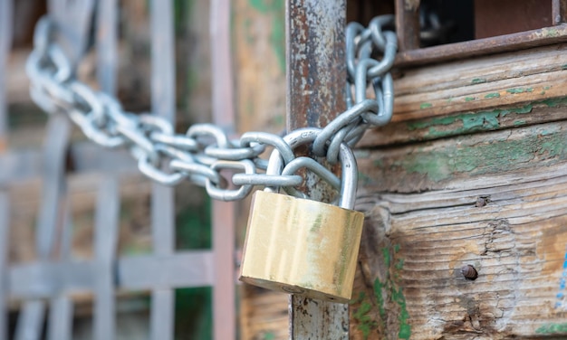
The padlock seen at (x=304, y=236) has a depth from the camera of 512 mm.
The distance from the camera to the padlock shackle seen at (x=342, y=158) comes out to 545 mm.
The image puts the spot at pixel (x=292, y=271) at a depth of 510 mm.
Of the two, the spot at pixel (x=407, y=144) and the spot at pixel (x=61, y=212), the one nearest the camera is the spot at pixel (x=407, y=144).
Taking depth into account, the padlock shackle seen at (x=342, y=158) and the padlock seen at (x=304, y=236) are 51 mm apart.
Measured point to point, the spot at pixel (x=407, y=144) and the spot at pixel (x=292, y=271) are 116 mm apart.
